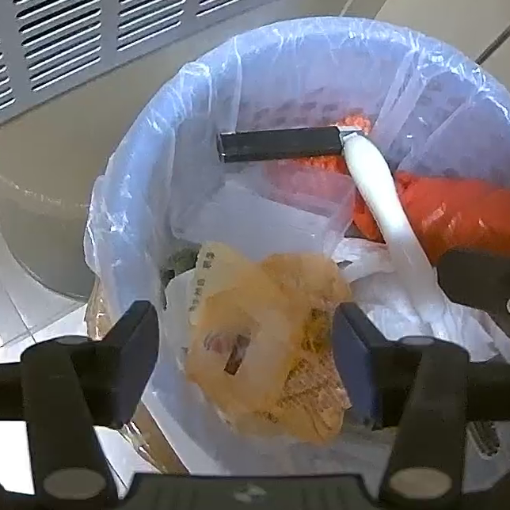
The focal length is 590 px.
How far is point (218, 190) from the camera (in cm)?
34.7
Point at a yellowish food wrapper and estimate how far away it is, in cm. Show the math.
Position in the image: (261, 357)
Edge pixels: (263, 434), (276, 255)
Size in the image = sqrt((276 - 263)^2 + (434 - 255)^2) = 179 px
Actual size ≈ 7.3 cm
Distance from the camera = focal length * actual size / size in the image = 590 * 7.3 / 179 = 24.1 cm
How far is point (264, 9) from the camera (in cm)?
27.9
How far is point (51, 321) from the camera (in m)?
0.478
